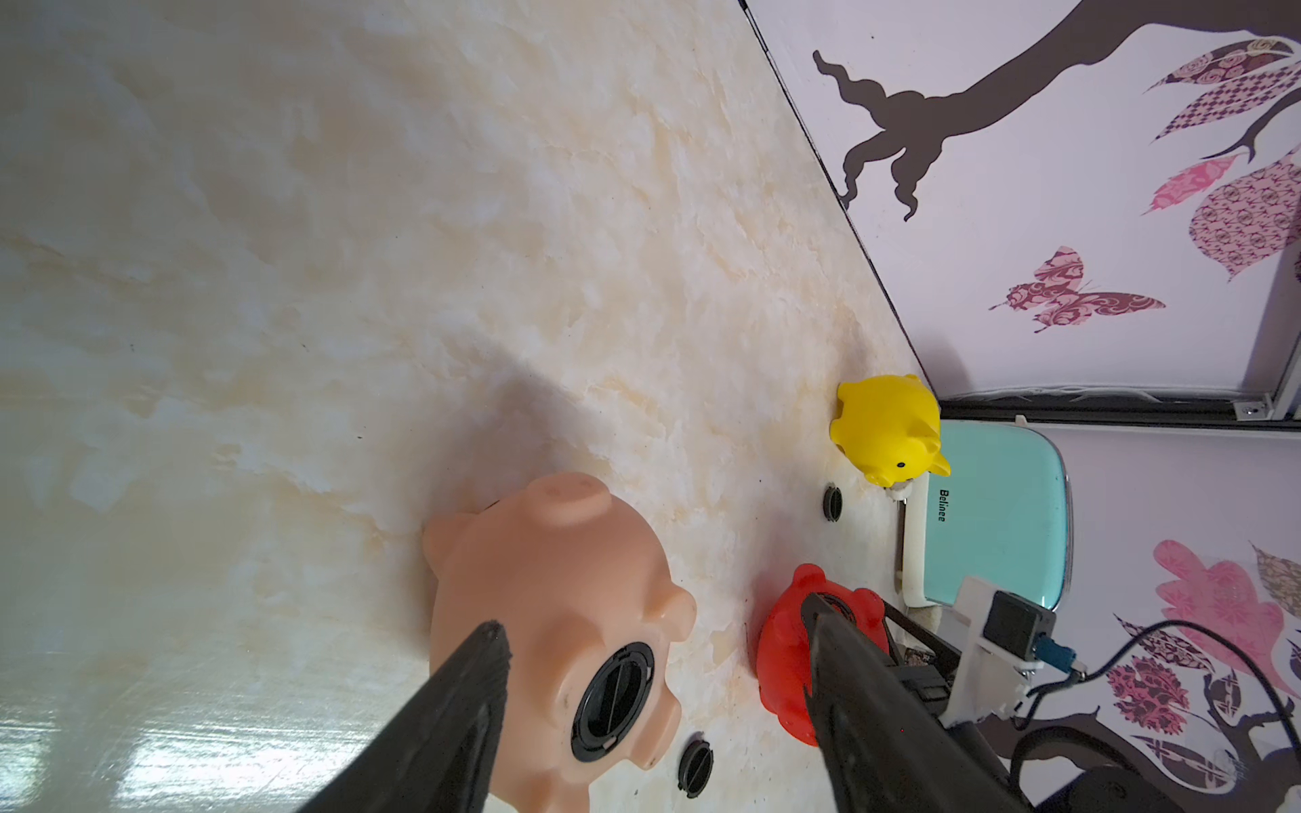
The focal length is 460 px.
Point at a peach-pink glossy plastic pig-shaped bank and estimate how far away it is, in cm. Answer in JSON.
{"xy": [558, 566], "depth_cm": 16.8}
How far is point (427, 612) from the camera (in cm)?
21.9
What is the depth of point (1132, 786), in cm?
22.4
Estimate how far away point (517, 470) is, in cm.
25.4
